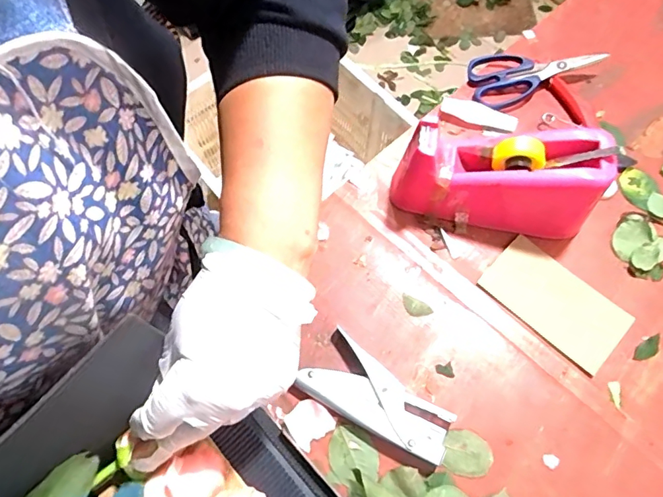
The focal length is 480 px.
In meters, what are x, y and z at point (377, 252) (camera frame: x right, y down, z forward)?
(0.051, 0.004, 0.529)

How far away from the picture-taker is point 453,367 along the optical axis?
0.477 m

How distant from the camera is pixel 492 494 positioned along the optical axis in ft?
1.398

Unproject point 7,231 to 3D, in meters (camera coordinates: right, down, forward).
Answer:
(-0.122, -0.006, 0.180)

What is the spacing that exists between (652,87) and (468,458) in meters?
0.499

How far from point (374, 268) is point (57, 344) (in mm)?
335

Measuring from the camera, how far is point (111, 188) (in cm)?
23.1

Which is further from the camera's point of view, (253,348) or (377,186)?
(377,186)

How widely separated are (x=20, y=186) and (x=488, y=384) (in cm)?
42.8

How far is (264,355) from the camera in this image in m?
0.274

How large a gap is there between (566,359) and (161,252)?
396mm

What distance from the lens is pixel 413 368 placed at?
18.74 inches

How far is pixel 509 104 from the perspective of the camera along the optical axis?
1.959 ft

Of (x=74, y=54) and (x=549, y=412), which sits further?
(x=549, y=412)

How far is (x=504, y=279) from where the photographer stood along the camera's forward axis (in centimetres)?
50.8

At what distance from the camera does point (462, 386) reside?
18.47 inches

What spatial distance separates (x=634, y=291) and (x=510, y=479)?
0.232m

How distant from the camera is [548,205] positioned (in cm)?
47.9

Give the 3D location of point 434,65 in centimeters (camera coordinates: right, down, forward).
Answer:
(35.1, -62.6, 163.8)

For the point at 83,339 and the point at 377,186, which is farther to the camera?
the point at 377,186

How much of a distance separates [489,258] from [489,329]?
0.257 feet

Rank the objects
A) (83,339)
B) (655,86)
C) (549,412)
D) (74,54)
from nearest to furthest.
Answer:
(74,54) → (83,339) → (549,412) → (655,86)

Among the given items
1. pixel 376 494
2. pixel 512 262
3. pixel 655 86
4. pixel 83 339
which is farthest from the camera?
pixel 655 86
